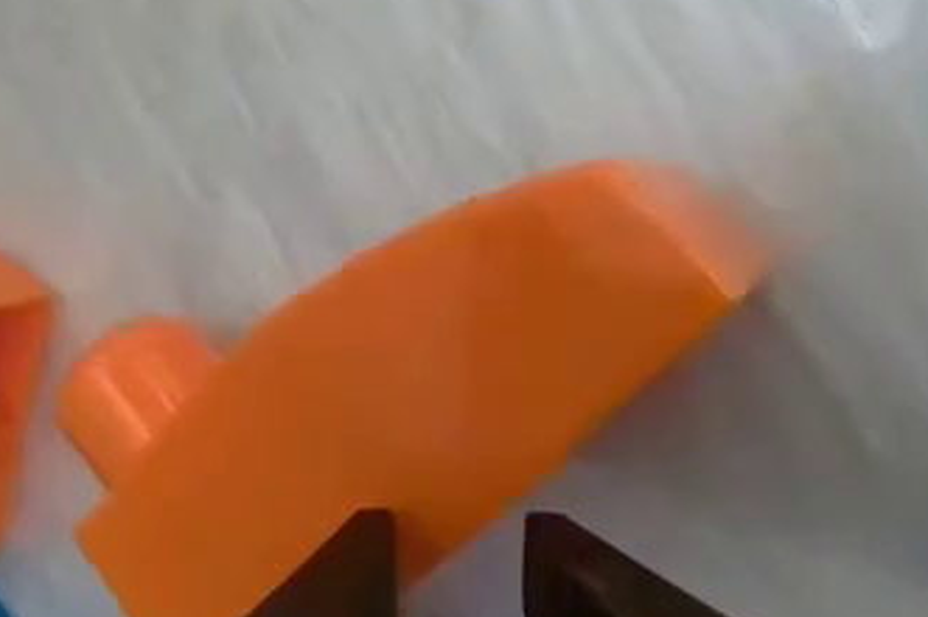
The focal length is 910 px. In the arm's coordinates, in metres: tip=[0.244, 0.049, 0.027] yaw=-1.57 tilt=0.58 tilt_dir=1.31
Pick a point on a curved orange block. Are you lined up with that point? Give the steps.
Curved orange block: at (416, 424)
Where the gripper would land: (474, 550)
Gap right in the image ~ -0.003 m
Gap up in the image ~ 0.018 m
Image right, in the arm's axes = (cos(yaw), sin(yaw)) = (cos(-1.57), sin(-1.57)) = (0.001, -1.000)
Image up, in the arm's axes = (-sin(yaw), cos(yaw)) = (1.000, 0.001)
Move = gap right * image right + gap up * image up = -0.003 * (0.001, -1.000) + 0.018 * (1.000, 0.001) = (0.018, 0.003) m
Target = tip + move = (0.244, 0.049) + (0.018, 0.003) = (0.262, 0.052) m
Distance to move = sqrt(0.018**2 + 0.003**2) = 0.018 m
Lined up (within 0.02 m)? 0.018 < 0.02, so yes
